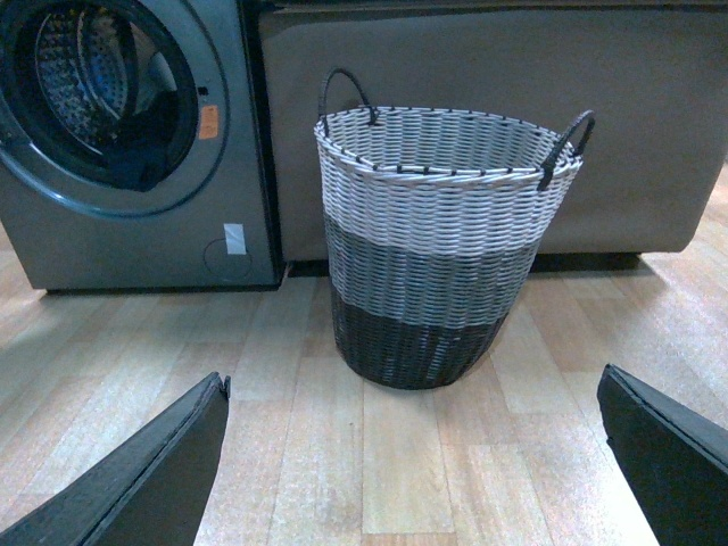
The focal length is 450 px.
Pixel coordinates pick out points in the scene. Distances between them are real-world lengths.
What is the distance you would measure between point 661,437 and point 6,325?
123.9 centimetres

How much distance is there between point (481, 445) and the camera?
70.2 cm

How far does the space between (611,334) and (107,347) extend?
1039mm

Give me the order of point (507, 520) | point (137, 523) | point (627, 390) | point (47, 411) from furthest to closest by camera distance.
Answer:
point (47, 411)
point (507, 520)
point (627, 390)
point (137, 523)

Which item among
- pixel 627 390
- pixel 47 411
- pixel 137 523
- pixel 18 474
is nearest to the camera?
pixel 137 523

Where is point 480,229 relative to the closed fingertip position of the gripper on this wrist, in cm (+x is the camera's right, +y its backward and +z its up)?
(15.1, -52.1, 9.0)

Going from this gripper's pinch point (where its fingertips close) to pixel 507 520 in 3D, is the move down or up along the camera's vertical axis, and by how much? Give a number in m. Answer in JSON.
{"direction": "down", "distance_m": 0.294}

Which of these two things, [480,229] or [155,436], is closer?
[155,436]

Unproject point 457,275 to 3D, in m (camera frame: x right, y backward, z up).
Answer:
(0.136, -0.662, 0.004)

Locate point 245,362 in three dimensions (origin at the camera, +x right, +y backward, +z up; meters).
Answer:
(-0.235, -0.890, -0.165)

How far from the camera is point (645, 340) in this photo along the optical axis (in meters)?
0.910

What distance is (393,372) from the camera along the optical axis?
30.85 inches

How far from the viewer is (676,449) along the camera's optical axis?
7.7 cm

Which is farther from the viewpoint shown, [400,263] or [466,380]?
[466,380]

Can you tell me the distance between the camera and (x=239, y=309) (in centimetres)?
102.8

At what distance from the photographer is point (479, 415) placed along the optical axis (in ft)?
2.488

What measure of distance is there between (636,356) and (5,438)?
1.128m

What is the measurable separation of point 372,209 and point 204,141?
412 millimetres

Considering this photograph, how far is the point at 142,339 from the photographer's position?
946 millimetres

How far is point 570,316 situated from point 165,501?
40.26 inches

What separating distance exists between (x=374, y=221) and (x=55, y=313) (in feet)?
2.717

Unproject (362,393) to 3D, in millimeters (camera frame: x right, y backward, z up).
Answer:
(-4, -815, -206)

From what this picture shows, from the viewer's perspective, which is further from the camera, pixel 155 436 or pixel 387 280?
pixel 387 280

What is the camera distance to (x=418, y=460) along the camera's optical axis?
680 mm

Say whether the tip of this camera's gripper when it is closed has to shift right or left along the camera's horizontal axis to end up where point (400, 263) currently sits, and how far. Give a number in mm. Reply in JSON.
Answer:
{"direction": "right", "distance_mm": 46}

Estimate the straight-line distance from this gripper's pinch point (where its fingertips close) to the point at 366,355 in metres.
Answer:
0.702

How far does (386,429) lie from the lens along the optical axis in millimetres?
733
